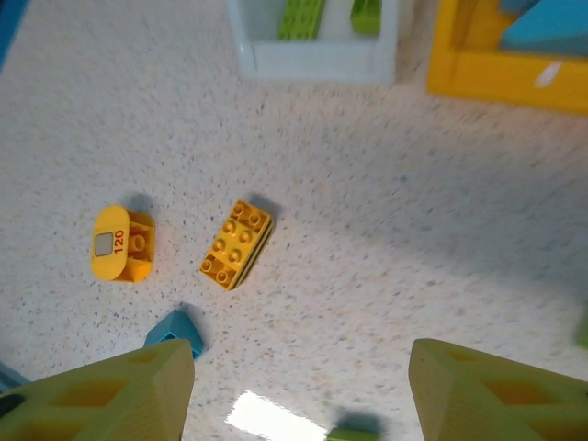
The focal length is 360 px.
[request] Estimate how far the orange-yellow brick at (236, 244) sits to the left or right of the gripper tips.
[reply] 0.05 m to the left.
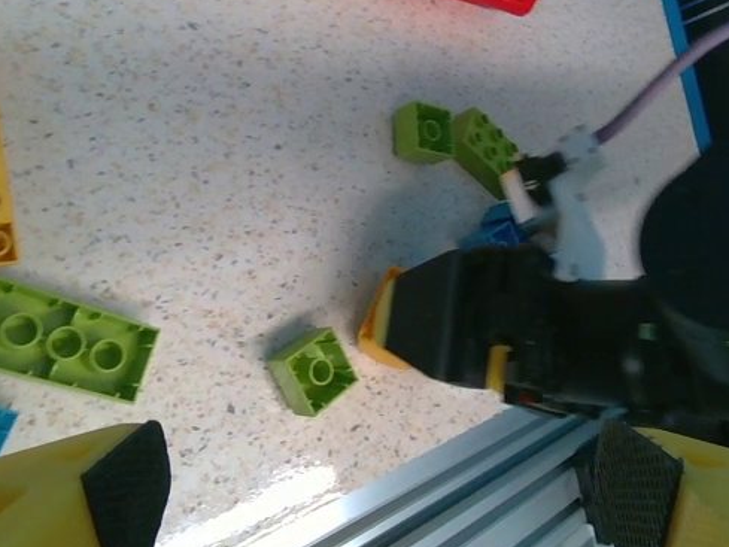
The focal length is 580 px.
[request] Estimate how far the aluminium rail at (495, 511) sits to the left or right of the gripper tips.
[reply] 0.07 m to the right.
